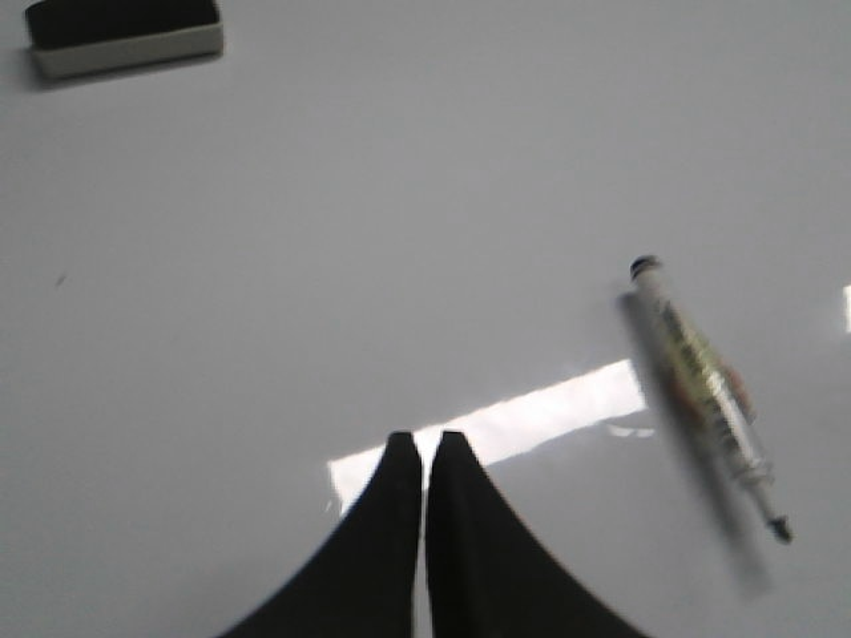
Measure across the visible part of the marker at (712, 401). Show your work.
Real size ≈ 2.3 cm
Endpoints: (693, 414), (740, 382)
Apparent size = √((740 − 693)² + (414 − 382)²) = 57 px
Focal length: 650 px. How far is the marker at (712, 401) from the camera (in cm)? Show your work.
Depth = focal length × real size ÷ apparent size = 650 × 2.3 ÷ 57 = 26.2 cm
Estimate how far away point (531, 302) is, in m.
0.30
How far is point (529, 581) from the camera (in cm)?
7.1
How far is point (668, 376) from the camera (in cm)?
28.3
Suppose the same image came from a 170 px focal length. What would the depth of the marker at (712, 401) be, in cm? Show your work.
Depth = focal length × real size ÷ apparent size = 170 × 2.3 ÷ 57 = 6.9 cm
